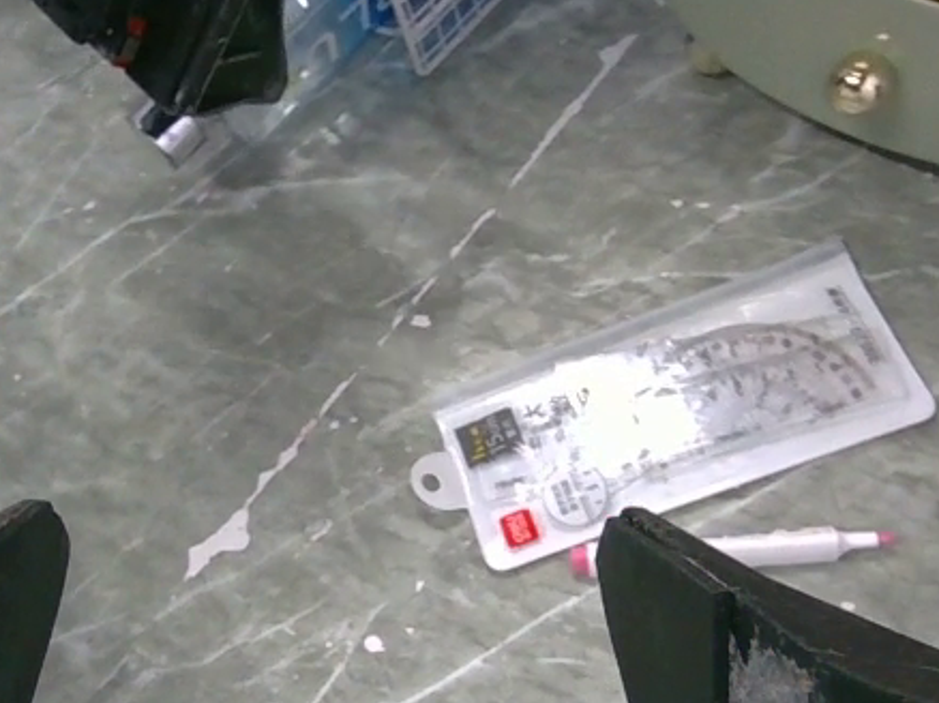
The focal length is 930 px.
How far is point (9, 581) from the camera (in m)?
0.127
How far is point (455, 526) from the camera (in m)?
0.374
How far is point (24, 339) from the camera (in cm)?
47.8
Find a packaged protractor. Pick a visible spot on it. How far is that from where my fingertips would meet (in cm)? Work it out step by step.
Where the fingertips would meet: at (330, 528), depth ≈ 14.9 cm
Packaged protractor: at (684, 406), depth ≈ 36.4 cm
Forward = object depth - fingertip depth = 36.4 - 14.9 = 21.5 cm
Right of the fingertips ≈ 13.1 cm
Down from the fingertips ≈ -2.1 cm
Total distance = √(forward² + right² + down²) = √(21.5² + 13.1² + (-2.1)²) = 25.3 cm
